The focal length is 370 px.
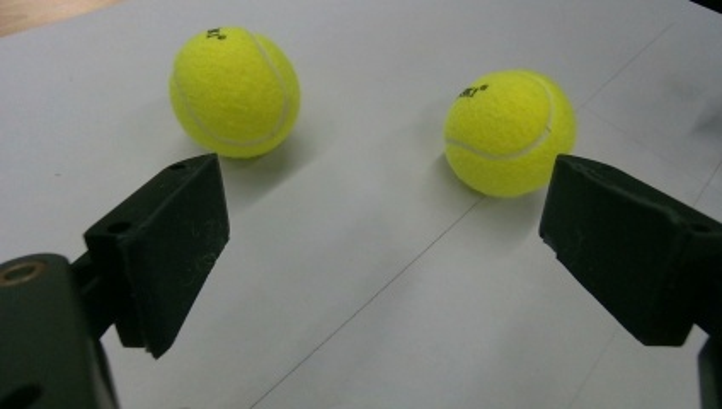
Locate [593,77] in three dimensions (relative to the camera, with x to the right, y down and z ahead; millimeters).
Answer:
(187, -102, 295)

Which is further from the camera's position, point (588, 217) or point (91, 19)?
point (91, 19)

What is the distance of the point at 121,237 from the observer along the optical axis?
62 millimetres

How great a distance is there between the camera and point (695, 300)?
65mm

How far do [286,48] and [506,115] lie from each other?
179mm

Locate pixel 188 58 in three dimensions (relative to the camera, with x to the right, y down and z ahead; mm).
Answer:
(-80, -67, 169)

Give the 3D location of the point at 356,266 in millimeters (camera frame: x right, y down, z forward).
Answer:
(-2, 31, 186)

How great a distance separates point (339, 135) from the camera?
9.21 inches

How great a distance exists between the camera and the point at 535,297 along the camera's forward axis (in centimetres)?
18.6

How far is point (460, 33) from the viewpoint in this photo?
0.310 m

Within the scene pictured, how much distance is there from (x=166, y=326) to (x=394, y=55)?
262 mm

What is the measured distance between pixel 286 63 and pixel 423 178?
0.325 ft

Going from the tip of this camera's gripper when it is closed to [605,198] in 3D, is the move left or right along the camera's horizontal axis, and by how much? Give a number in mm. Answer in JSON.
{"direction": "right", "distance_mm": 47}

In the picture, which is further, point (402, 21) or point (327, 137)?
point (402, 21)

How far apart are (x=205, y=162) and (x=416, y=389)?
12.9 centimetres

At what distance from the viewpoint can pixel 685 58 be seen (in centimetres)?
32.3

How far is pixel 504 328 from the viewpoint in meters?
0.176

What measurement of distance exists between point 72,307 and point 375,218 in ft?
0.521

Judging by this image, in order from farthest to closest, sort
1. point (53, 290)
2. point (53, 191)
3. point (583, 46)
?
point (583, 46) > point (53, 191) > point (53, 290)

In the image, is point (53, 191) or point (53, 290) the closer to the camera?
point (53, 290)

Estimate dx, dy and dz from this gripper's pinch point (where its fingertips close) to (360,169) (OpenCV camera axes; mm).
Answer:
(-5, -16, 113)

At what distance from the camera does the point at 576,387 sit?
0.539ft

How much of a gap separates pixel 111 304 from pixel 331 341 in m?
0.113

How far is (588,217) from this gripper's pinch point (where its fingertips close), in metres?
0.053

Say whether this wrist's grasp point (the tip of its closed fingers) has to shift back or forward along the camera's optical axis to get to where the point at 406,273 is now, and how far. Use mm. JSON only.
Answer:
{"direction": "forward", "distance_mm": 79}

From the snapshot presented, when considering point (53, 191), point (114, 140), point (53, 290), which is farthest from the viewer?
point (114, 140)

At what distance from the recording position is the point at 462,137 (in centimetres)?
18.5
